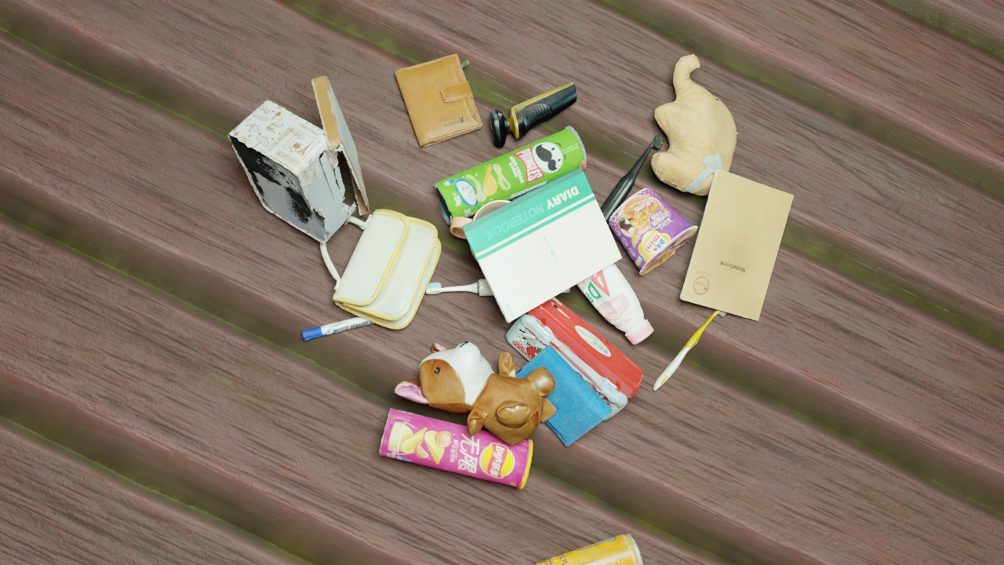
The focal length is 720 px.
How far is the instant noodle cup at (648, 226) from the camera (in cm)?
110.6
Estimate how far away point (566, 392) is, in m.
1.03
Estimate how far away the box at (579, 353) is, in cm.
107.7
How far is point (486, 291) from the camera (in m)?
1.09
